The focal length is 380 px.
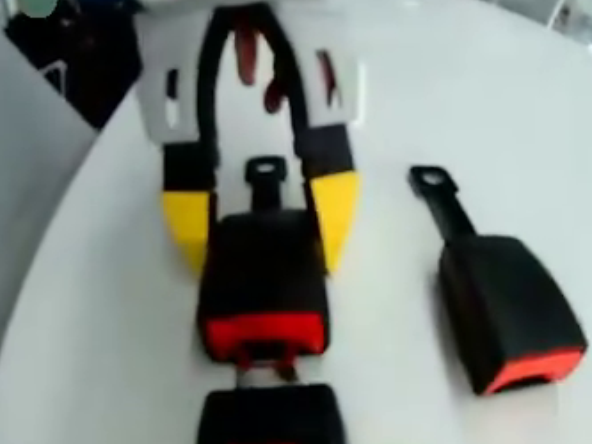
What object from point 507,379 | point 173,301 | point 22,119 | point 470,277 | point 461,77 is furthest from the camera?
point 461,77

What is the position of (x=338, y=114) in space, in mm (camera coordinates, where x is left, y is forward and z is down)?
(-19, 157, -47)

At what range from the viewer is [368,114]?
0.312 meters

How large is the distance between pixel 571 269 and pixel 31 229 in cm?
37.4

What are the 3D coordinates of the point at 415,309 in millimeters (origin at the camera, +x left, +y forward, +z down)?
(-55, 162, 38)

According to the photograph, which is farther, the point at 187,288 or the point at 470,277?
the point at 187,288

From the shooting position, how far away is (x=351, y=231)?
0.202m

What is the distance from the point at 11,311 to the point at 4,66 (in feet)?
0.735

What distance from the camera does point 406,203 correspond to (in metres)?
0.219

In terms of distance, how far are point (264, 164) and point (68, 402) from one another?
0.185 metres

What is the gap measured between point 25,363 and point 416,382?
0.623ft

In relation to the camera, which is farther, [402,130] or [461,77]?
[461,77]

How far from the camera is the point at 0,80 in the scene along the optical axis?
0.237 m

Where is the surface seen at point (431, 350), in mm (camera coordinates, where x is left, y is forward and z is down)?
(-59, 146, 52)

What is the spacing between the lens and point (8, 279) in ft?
0.671

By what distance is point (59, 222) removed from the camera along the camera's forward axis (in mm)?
231

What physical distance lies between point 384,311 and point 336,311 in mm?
22

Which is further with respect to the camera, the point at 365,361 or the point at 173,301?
the point at 173,301

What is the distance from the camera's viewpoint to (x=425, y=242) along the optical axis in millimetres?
194

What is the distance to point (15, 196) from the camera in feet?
0.761

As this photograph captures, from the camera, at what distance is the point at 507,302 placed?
5.01 inches

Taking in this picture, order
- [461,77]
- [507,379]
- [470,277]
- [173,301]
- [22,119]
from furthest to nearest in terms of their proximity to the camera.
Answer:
[461,77] > [22,119] > [173,301] > [470,277] > [507,379]

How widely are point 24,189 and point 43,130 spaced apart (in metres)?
0.067
